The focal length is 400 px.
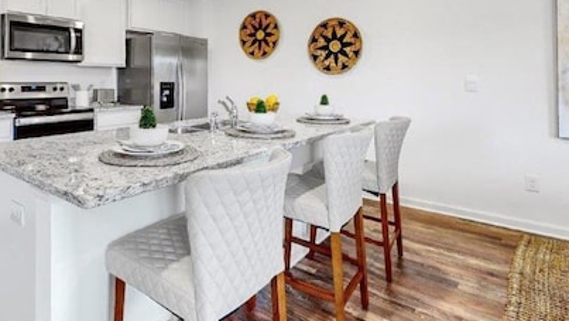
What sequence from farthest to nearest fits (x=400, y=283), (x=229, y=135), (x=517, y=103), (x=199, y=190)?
(x=517, y=103), (x=400, y=283), (x=229, y=135), (x=199, y=190)

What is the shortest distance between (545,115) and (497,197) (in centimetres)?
72

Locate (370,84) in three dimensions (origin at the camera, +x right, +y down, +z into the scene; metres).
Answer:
(0.79, -0.74, 3.92)

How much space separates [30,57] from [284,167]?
313 centimetres

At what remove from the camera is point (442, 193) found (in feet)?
12.2

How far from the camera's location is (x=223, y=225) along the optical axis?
3.56ft

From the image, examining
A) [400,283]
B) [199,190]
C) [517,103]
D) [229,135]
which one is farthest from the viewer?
[517,103]

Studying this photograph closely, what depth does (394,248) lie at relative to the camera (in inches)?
117

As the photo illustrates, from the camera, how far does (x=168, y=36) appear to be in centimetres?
436

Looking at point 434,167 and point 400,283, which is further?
point 434,167

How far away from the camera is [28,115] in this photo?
120 inches

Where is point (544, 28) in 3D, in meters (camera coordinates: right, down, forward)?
(1.87, -0.98, 3.18)

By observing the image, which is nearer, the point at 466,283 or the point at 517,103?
the point at 466,283

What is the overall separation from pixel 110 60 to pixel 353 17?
2.58m

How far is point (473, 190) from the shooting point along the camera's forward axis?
360 centimetres

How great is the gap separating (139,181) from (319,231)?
1917 mm

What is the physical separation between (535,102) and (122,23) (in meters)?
3.90

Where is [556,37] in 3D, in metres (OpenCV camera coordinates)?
(1.92, -0.89, 3.12)

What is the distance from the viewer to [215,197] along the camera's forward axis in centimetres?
103

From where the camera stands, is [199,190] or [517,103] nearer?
[199,190]

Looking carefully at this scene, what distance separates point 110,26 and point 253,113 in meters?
2.79

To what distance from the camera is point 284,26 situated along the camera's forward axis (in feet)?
14.1

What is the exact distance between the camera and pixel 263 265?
1.30 m
